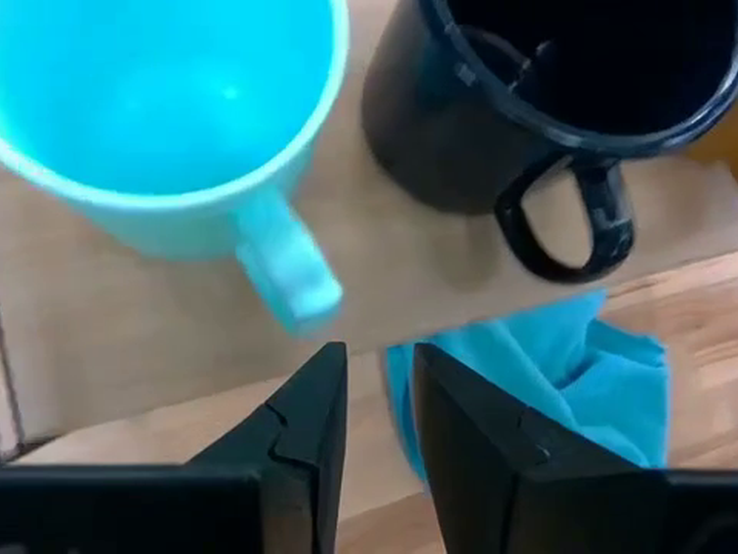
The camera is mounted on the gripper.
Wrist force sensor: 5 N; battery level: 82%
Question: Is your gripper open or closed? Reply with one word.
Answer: Open

Question: Tell me the distance between the camera and the spot at (609, 248).
Answer: 15.4 centimetres, roughly.

Question: Is the distance from the camera to the spot at (575, 208) greater than the distance to the teal-green mug at (139, 114)?
Answer: Yes.

Question: How far from the camera would you say the spot at (3, 262) is?
Answer: Approximately 17.1 centimetres.

Question: how far the teal-green mug at (139, 114) from the spot at (259, 193)
Answer: That's roughly 10.4 centimetres.

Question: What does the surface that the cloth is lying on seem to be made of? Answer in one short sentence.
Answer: It seems to be made of wood.

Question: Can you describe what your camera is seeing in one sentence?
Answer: Two mugs, one turquoise and one black, sit on a light brown surface, with a blue cloth on the wood below and my black gripper fingers at the bottom of the view.

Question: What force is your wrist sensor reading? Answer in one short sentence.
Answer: My wrist force sensor reads 5 N.

